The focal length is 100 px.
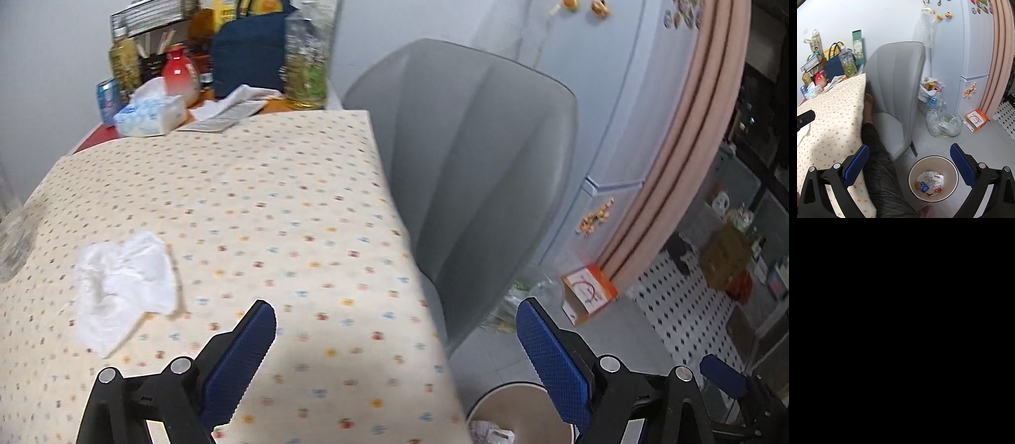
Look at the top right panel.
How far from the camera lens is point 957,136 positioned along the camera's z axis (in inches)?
38.27

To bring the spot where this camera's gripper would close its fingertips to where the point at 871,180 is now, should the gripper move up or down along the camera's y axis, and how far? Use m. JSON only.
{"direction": "down", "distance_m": 0.168}

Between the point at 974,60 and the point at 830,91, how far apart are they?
3.422 feet

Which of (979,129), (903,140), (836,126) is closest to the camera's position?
(836,126)

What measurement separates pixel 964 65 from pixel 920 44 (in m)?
0.500

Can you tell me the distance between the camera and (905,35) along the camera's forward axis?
0.870m

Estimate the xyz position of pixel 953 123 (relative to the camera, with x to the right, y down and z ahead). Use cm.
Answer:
(42.1, 12.7, 84.2)

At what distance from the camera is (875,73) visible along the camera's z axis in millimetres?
610

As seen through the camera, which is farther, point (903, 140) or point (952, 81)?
point (952, 81)

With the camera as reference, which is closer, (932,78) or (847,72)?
(847,72)

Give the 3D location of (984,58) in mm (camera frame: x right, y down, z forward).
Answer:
(710, -477, 652)

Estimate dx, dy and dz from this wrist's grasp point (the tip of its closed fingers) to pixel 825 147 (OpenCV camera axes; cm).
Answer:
(-22.7, 5.8, 7.6)

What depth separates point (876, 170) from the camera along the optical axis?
0.948ft

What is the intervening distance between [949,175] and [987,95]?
101.4cm

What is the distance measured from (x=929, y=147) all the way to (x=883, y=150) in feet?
2.078

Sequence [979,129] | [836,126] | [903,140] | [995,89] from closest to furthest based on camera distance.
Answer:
[836,126] < [903,140] < [995,89] < [979,129]

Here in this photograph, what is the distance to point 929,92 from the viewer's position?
3.275ft

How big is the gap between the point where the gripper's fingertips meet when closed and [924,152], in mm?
868

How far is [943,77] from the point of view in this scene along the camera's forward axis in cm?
101.0

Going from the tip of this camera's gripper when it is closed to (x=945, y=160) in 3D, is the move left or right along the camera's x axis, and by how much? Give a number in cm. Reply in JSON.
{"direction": "right", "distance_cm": 19.1}

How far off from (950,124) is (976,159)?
0.461m

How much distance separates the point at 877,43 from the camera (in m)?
0.848

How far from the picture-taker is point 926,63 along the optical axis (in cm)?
112.5

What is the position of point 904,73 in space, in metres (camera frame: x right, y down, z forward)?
(-0.008, -0.164, 0.453)

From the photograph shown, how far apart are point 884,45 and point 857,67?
0.397 meters

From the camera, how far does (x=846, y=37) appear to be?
69.1 cm
